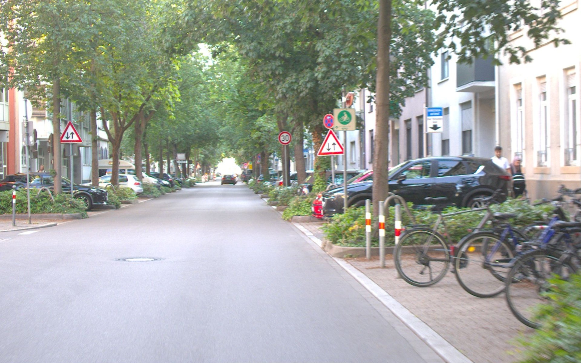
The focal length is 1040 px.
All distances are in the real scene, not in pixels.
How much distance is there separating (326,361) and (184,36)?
23.3 metres

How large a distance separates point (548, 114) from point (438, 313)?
1901cm

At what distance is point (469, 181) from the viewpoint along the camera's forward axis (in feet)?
78.0

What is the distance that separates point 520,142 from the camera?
102ft

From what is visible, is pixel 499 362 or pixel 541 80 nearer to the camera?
pixel 499 362

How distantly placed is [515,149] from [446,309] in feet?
71.0

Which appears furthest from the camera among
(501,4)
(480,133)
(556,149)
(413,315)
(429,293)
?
(480,133)

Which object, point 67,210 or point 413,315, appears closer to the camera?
point 413,315

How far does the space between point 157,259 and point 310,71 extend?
48.3 ft

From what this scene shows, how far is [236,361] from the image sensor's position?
8.12 m

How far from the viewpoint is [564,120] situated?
26.9 meters

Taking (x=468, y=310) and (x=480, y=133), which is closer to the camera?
(x=468, y=310)

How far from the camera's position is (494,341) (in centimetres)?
888

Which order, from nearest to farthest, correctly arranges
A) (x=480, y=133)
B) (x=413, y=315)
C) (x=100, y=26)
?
(x=413, y=315) < (x=100, y=26) < (x=480, y=133)

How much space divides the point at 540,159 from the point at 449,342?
2091 centimetres

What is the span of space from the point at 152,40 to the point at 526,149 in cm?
1201

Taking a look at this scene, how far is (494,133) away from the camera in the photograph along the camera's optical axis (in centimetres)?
3524

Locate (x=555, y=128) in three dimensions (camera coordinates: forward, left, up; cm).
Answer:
(2848, -734, 135)

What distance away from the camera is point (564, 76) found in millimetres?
26733

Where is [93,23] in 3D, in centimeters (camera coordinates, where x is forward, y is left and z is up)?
(3197, 603, 473)

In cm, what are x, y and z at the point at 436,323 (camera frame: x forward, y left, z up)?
(999, -143, -140)

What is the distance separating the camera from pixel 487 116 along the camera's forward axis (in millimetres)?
35265

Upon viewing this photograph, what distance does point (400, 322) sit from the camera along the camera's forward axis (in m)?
10.2
